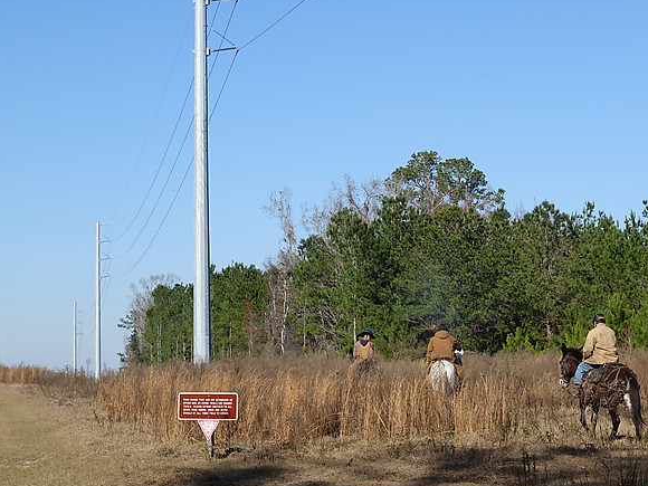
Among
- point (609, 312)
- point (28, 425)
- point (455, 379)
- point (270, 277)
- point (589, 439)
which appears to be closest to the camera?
point (589, 439)

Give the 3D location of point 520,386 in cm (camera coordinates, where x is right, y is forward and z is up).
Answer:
(426, 2056, -311)

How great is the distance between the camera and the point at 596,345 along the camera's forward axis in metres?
16.9

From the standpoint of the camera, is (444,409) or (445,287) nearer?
(444,409)

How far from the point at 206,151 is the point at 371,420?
30.1 feet

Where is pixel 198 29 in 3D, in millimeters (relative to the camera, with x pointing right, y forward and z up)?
(-3163, 24271, 5390)

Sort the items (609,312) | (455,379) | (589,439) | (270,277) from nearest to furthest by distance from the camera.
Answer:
(589,439) → (455,379) → (609,312) → (270,277)

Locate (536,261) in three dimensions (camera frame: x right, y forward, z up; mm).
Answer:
(10935, 48462, -985)

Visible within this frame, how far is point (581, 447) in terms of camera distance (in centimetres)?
1504

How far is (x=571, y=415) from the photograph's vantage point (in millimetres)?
19717

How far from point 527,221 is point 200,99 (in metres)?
30.3

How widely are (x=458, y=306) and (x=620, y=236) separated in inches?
320

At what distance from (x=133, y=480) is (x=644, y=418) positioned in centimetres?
1061

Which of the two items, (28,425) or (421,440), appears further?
(28,425)

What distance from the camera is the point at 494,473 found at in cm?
1297

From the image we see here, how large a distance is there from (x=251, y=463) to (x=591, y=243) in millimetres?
32802

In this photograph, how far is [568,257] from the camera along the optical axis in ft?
154

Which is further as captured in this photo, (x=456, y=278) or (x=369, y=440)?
(x=456, y=278)

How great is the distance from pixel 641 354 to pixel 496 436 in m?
11.6

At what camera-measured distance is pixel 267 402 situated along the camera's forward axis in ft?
56.4

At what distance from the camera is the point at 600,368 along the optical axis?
16.4m

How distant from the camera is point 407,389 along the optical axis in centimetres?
1786

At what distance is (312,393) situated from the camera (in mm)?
17551
